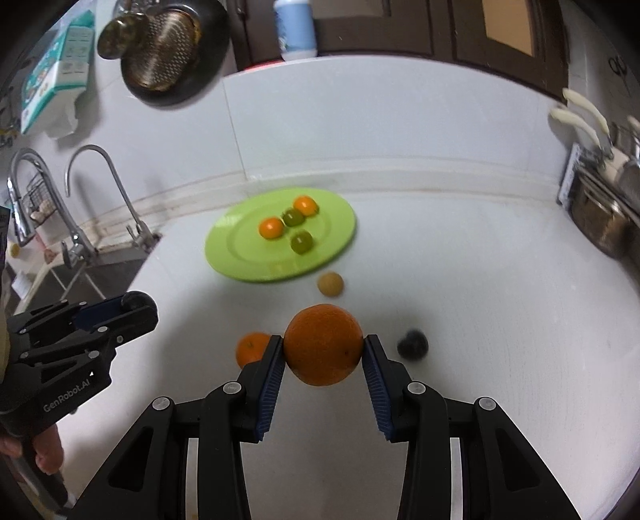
What depth does the camera see the green plate at (248, 260) at? -> 0.312 m
I want the depth gap: how far behind the mandarin at (250, 348) is point (431, 200)? -> 0.197 m
I'm trying to figure out if point (501, 379) or point (499, 121) is closer to the camera. Which? -> Point (501, 379)
Estimate how far from the lens point (199, 409) is. -> 0.066 m
How much is the distance from the mandarin at (250, 348) to point (199, 409)? -> 0.127 m
Is the separation between point (467, 194) and the camera under 0.2 m? -> Nope
For my depth test, please say which of point (311, 449) and point (251, 310) is the farther object. -> Point (251, 310)
